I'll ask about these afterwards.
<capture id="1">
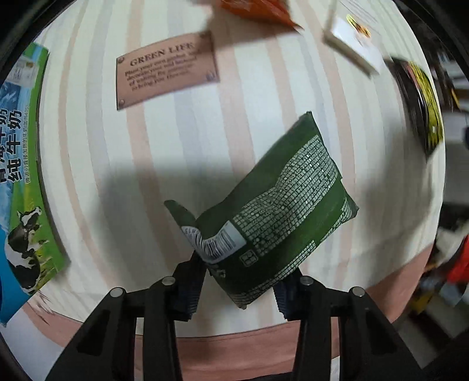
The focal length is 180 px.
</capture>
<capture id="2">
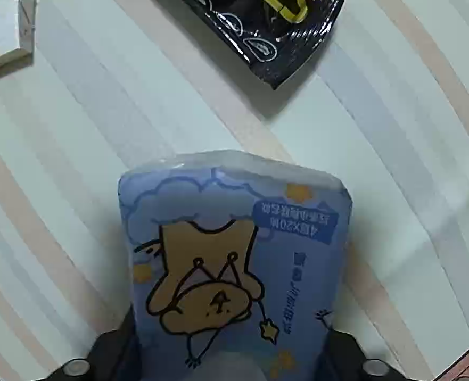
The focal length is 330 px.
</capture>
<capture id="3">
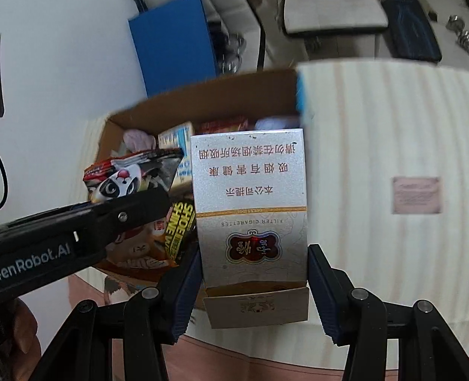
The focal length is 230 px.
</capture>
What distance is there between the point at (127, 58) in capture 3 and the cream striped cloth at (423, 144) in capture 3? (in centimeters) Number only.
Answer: 90.6
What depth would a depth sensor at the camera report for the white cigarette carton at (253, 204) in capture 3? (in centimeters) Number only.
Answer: 12.0
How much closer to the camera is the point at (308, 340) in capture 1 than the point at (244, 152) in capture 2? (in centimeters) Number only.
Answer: 6.3
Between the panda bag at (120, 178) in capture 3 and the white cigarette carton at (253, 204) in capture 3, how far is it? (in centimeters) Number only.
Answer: 8.7
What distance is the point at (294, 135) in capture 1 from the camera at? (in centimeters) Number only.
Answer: 10.0
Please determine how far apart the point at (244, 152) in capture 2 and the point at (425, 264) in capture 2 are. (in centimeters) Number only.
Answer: 8.5
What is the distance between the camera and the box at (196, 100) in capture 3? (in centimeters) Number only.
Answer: 29.0
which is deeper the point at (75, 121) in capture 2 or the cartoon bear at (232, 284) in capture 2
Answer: point at (75, 121) in capture 2
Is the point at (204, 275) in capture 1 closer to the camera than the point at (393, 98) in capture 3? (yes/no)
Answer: yes
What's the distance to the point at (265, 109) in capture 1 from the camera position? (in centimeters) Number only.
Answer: 9.9
